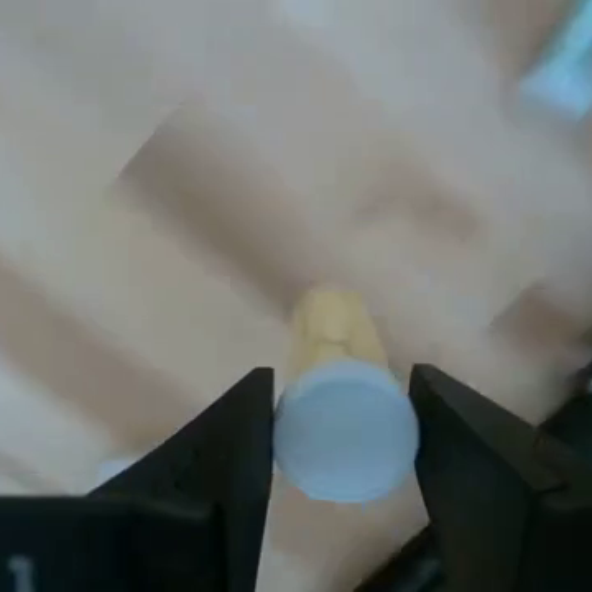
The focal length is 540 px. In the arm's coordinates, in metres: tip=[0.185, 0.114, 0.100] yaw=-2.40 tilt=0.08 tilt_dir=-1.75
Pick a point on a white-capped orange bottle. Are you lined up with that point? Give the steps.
White-capped orange bottle: at (336, 395)
Spot straight below the gripper: (342, 388)
Error right in the image ~ -0.004 m
Error up in the image ~ 0.009 m
Image right, in the arm's axes = (cos(yaw), sin(yaw)) = (cos(-2.40), sin(-2.40)) = (-0.737, -0.675)
Image up, in the arm's axes = (-sin(yaw), cos(yaw)) = (0.675, -0.737)
Move = error right * image right + error up * image up = -0.004 * (-0.737, -0.675) + 0.009 * (0.675, -0.737) = (0.009, -0.004) m
Target = tip + move = (0.185, 0.114) + (0.009, -0.004) = (0.194, 0.110) m
Length of the move = sqrt(0.009**2 + (-0.004)**2) = 0.010 m
Lined up (within 0.02 m)? 0.010 < 0.02, so yes
